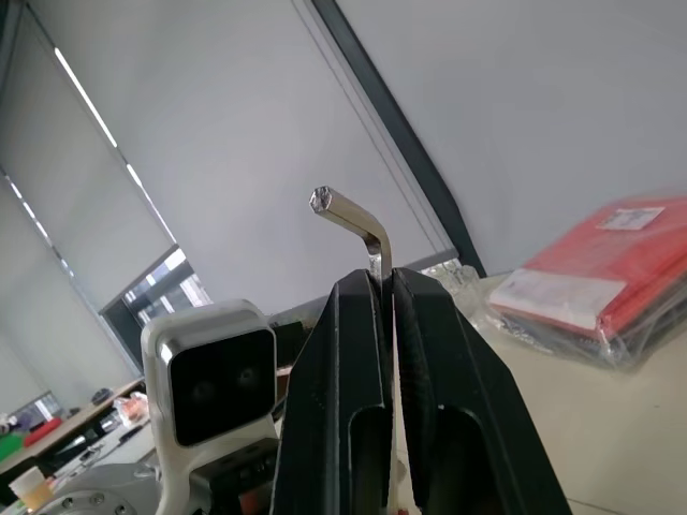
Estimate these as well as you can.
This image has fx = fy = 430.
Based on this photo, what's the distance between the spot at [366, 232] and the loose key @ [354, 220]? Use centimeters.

About 0.4cm.

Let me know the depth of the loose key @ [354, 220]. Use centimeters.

Depth: 9.0cm.

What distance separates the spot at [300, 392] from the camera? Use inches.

Approximately 2.5in.

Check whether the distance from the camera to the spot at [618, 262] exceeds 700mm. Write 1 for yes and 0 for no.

0

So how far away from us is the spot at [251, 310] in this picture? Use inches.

Its depth is about 6.7in.

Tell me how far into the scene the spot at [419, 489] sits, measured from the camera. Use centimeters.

Depth: 6.6cm.

